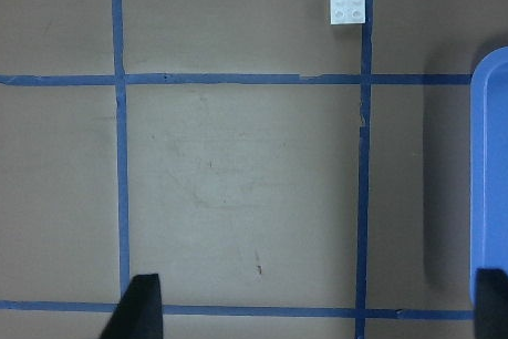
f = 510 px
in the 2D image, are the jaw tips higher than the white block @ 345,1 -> No
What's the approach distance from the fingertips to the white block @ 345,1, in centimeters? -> 32.4 cm
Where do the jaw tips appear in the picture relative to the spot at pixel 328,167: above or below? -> Below
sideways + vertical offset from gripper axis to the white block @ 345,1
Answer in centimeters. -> Right: 5.1 cm, then up: 11.0 cm
